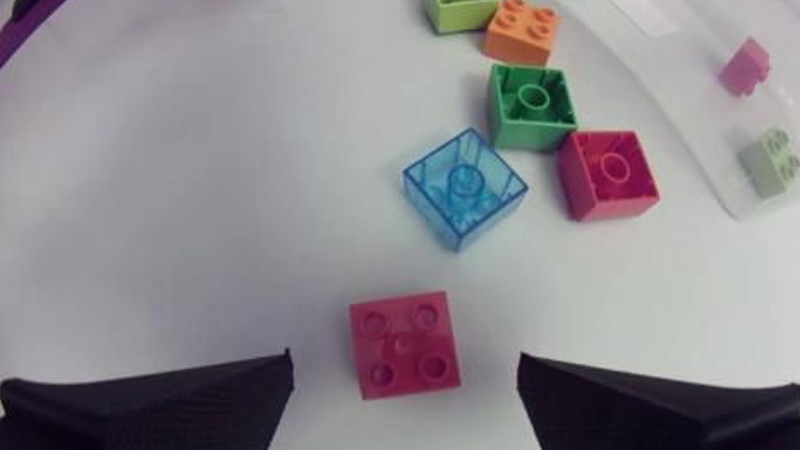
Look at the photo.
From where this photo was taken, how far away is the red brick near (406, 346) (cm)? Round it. 12 centimeters
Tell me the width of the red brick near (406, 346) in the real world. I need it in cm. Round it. 3 centimeters
